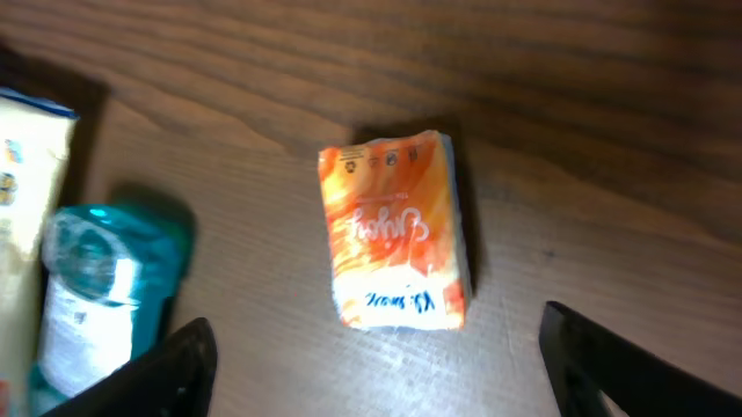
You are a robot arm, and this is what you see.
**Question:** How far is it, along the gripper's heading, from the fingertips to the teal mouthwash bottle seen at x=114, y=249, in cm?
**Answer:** 8.6 centimetres

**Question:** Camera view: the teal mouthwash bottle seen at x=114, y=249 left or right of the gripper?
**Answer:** Left

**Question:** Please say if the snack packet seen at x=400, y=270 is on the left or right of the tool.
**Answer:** Right

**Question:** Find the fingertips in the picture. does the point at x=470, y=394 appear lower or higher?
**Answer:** Lower

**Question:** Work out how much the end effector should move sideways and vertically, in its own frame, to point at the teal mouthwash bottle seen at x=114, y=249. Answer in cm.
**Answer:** 12.5 centimetres left and 2.4 centimetres down

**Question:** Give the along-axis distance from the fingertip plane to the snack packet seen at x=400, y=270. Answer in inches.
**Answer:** 1.7 inches

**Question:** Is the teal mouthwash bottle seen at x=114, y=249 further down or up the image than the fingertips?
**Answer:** Up

